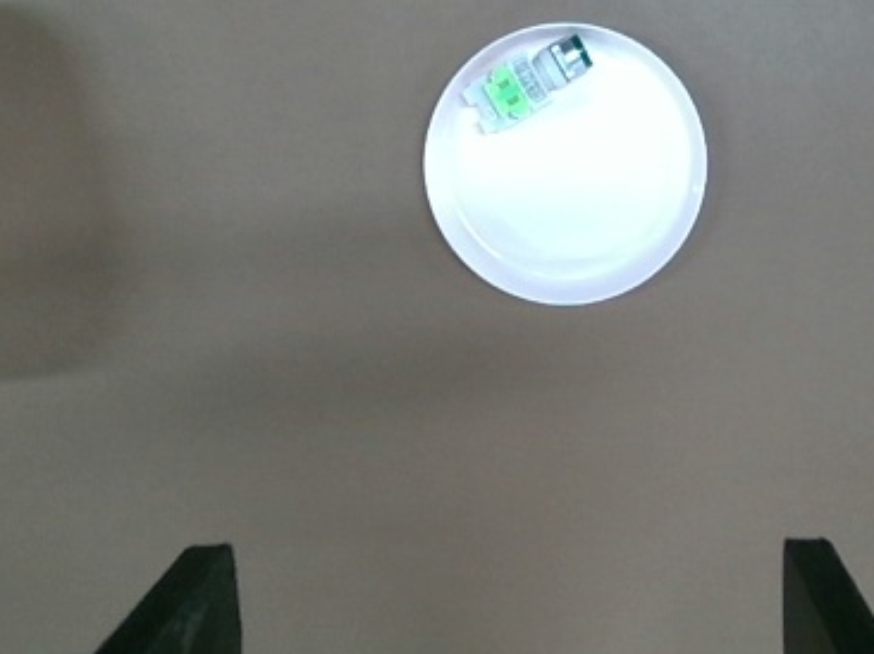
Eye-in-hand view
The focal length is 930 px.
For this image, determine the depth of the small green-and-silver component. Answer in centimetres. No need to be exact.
58
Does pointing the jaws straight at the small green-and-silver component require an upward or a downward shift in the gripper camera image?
up
